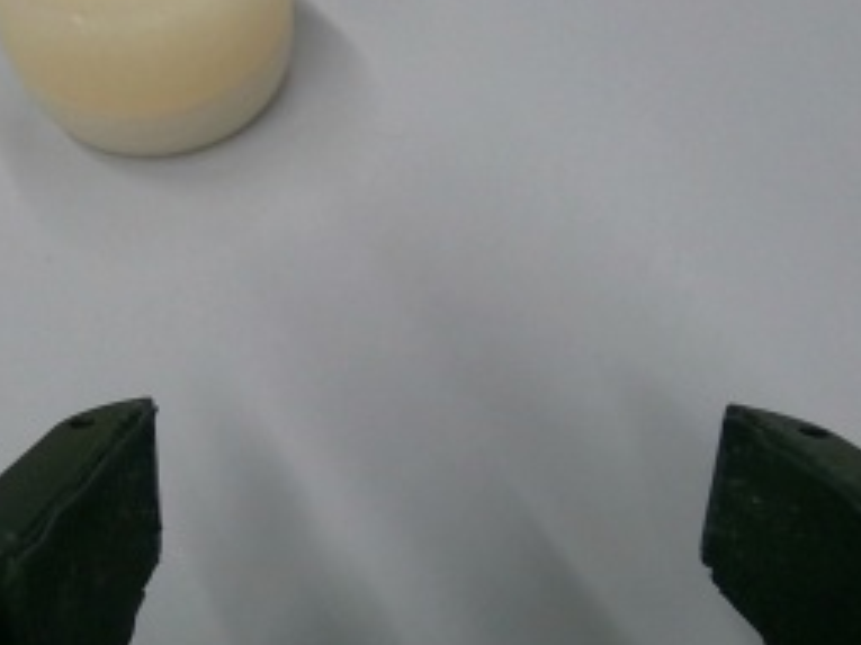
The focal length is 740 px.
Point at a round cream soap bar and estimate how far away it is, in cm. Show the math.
Pixel: (143, 59)
Endpoints: (15, 69), (285, 69)
Span in pixels = 285 - 15 = 270 px
Physical span ≈ 5.6 cm
Distance from the camera = focal length * physical span / span in pixels = 740 * 5.6 / 270 = 15.3 cm
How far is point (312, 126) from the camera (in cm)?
16.9
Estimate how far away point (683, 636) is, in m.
0.119
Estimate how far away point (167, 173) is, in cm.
16.5
